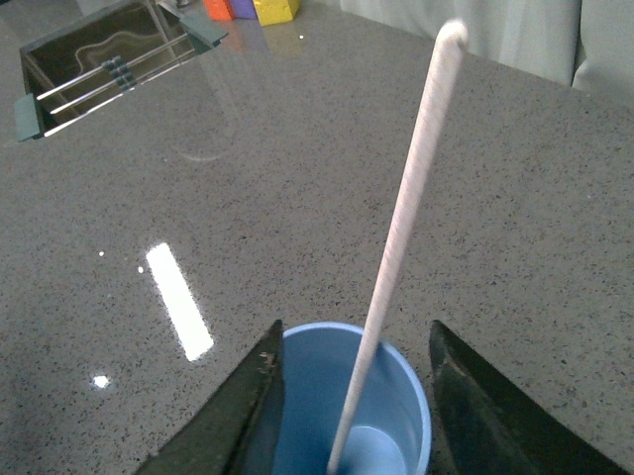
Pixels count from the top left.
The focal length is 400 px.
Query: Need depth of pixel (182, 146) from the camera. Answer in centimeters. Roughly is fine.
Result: 50
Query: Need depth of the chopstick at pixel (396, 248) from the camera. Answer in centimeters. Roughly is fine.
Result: 10
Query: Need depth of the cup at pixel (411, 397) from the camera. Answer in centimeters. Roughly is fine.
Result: 14
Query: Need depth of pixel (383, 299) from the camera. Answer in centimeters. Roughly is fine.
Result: 11
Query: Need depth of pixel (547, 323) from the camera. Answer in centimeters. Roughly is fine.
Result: 24
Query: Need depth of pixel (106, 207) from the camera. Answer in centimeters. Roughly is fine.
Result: 45
